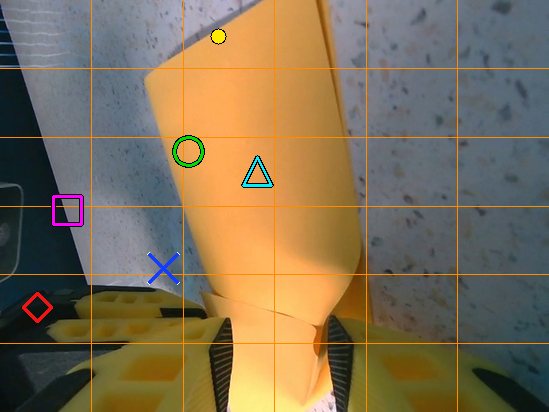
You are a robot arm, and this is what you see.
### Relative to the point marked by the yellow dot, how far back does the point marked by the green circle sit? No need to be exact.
0.03 meters

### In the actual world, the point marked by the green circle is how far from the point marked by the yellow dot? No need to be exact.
0.05 meters

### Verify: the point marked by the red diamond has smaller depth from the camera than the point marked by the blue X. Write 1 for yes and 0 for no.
1

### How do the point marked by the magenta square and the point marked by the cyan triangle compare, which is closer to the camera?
the point marked by the cyan triangle

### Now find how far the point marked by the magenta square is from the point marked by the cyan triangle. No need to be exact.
0.57 meters

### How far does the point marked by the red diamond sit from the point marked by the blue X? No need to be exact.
0.08 meters

